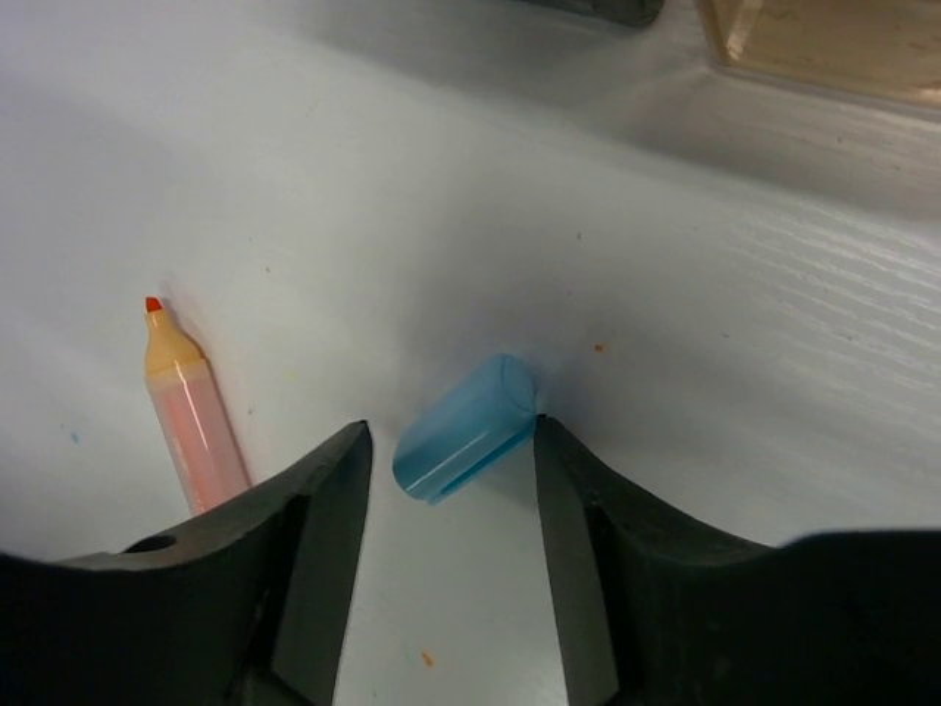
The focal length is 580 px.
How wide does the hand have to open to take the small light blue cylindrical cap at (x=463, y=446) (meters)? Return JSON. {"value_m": 0.021}
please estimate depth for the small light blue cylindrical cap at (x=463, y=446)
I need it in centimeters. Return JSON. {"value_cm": 14.3}
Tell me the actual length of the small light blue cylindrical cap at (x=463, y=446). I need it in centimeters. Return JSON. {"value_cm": 4.3}
